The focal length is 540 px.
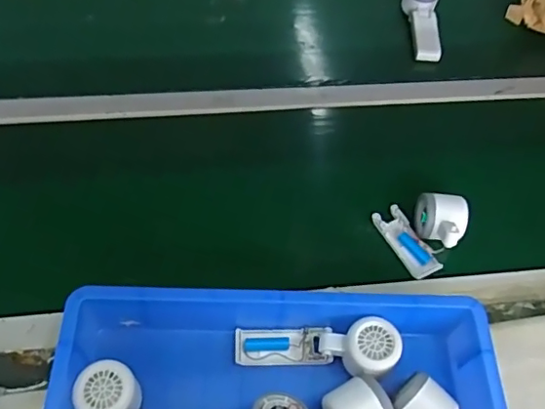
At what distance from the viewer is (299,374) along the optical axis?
58.3 cm

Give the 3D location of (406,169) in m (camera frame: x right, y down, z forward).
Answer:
(0.202, -0.053, 0.814)

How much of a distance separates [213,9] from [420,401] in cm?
71.6

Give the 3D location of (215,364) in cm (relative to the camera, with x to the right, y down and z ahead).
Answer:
(-6.1, 17.4, 58.5)

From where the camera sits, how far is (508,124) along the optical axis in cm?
84.7

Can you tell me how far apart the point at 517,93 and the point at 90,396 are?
2.491 feet

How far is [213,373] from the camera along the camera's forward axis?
0.584 m

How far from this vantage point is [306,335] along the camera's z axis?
58.6 centimetres

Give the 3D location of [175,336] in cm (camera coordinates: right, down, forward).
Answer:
(-10.5, 14.4, 59.1)

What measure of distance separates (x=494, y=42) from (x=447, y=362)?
600mm

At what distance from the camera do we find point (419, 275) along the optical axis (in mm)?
670

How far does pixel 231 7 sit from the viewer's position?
0.950 meters

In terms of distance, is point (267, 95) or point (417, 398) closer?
point (417, 398)

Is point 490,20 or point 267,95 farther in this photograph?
point 490,20

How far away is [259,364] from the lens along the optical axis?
0.583m

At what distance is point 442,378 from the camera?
0.594 metres

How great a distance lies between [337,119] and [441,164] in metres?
0.173

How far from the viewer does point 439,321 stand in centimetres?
58.3

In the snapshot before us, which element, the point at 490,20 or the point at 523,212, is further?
the point at 490,20

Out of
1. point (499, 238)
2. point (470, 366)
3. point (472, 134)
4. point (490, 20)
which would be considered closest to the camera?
point (470, 366)

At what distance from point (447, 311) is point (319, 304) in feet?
0.458

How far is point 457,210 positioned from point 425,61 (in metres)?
0.333

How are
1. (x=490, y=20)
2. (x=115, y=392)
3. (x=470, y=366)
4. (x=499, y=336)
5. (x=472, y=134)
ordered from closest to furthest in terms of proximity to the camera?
(x=115, y=392) → (x=470, y=366) → (x=499, y=336) → (x=472, y=134) → (x=490, y=20)
